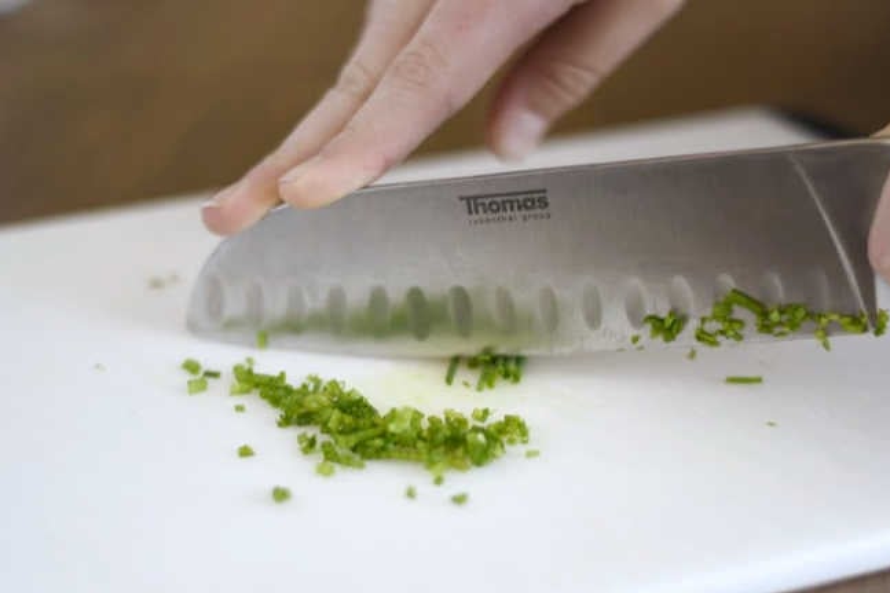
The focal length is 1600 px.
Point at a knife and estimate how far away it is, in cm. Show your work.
Pixel: (550, 255)
Opposite edges: (193, 299), (870, 216)
Size in pixels = sqrt((870 - 193)^2 + (299 - 216)^2) = 682 px
Physical size ≈ 17.0 cm
Depth = focal length * physical size / size in pixels = 1600 * 17.0 / 682 = 39.9 cm
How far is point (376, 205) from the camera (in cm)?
40.0
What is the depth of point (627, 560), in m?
0.345
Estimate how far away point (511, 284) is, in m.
0.403
